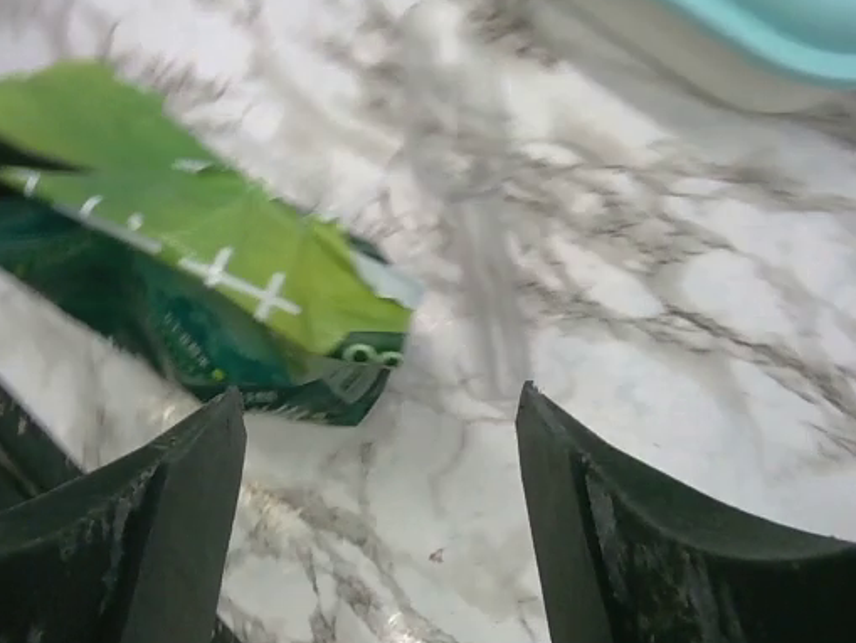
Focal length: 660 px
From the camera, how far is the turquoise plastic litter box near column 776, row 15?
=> 304 mm
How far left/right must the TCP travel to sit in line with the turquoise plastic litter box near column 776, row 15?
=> right: 179 mm
